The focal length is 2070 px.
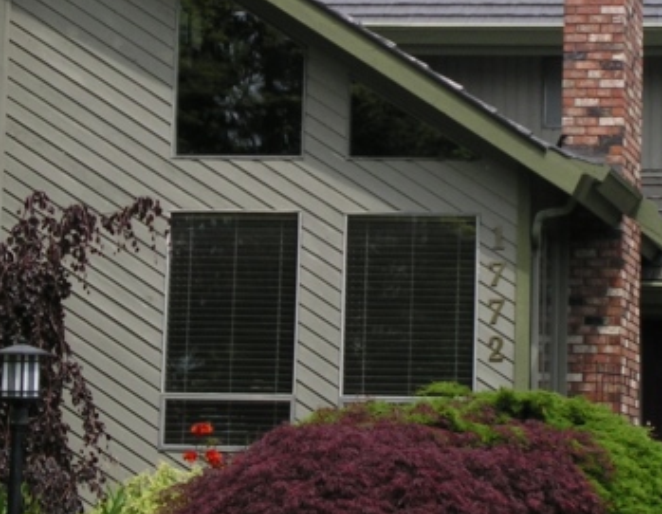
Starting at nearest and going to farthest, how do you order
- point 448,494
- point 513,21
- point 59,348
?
point 448,494, point 59,348, point 513,21

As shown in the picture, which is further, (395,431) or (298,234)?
(298,234)

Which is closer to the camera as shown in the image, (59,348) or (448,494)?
(448,494)

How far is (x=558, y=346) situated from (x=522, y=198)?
1.31 m

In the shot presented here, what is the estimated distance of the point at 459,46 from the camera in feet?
63.3

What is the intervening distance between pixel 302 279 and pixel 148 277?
3.86ft

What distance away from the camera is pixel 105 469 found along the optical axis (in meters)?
15.6

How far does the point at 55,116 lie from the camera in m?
16.0

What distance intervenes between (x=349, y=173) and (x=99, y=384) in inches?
96.2

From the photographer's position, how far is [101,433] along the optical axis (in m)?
14.9

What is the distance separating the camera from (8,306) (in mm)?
14671

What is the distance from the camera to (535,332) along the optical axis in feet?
49.7

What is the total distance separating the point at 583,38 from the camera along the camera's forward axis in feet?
52.7

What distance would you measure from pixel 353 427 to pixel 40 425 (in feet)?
9.81

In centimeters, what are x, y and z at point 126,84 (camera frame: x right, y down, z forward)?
(-156, -132, 1589)

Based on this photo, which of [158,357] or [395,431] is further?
[158,357]

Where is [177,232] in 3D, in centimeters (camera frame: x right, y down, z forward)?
(-115, -19, 1572)

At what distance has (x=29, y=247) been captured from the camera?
14768 mm

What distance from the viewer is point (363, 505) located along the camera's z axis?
11706 mm

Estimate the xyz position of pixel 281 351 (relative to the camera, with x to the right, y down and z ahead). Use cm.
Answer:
(-36, 70, 1540)

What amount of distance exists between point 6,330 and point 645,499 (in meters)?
4.60

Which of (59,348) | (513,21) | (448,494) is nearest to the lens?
(448,494)

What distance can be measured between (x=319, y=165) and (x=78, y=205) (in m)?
1.81
